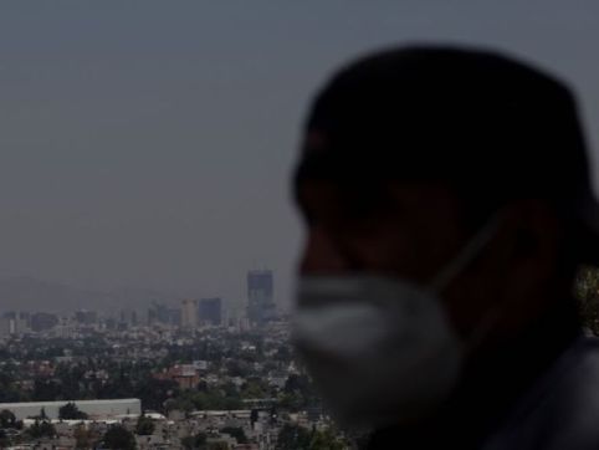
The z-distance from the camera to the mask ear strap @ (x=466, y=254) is 1.83m.
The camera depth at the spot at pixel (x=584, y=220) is 1.93m.
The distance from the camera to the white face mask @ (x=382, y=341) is 1.84m.
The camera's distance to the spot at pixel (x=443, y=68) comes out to 1.90m.
